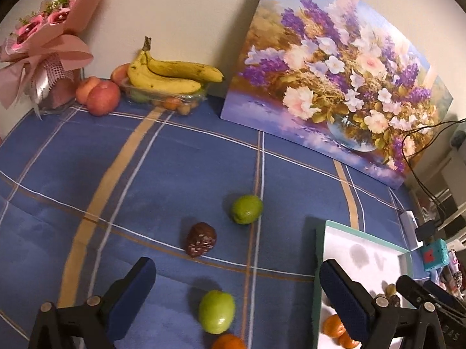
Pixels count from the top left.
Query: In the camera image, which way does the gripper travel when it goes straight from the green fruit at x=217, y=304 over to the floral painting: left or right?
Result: right
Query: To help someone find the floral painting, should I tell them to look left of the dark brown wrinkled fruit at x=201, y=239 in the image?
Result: no
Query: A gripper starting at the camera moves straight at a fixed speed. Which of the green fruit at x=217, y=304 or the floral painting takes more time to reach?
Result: the floral painting
